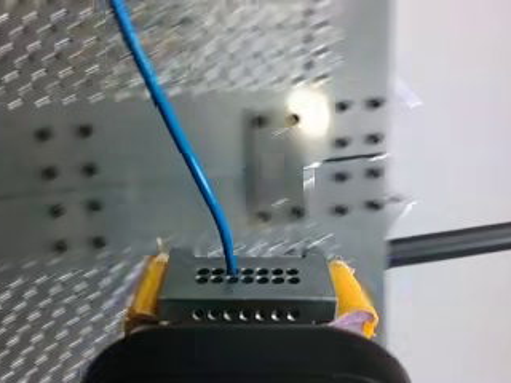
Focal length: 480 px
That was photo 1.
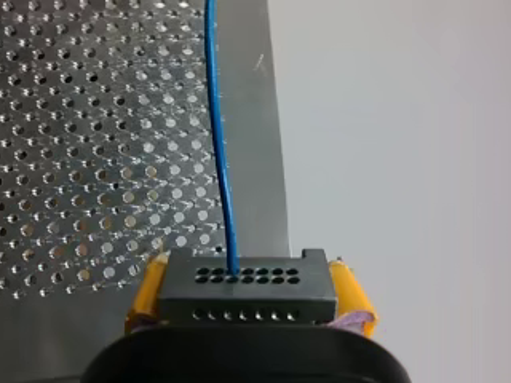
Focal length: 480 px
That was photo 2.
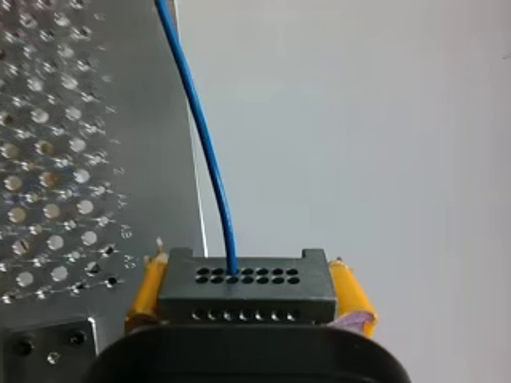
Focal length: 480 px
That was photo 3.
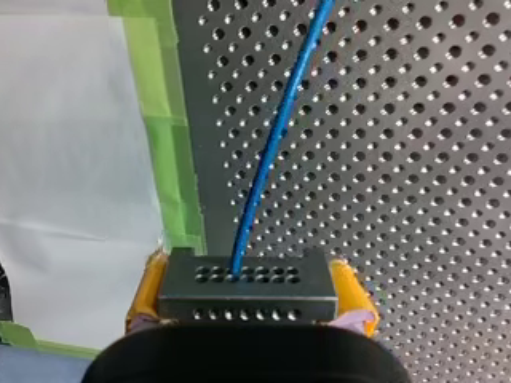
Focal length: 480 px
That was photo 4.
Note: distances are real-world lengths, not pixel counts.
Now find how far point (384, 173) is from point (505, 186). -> 3.5 in.
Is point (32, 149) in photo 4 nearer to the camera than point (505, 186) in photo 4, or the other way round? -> Point (505, 186) in photo 4.
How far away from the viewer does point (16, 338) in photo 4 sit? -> 27.2 in.
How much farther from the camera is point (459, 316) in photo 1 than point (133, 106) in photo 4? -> 4.2 in.
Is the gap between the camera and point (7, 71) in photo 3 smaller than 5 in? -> No.
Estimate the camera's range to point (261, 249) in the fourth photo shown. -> 18.3 in.
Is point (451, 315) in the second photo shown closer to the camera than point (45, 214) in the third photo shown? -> No.
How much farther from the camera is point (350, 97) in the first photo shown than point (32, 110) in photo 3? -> 4.6 in.
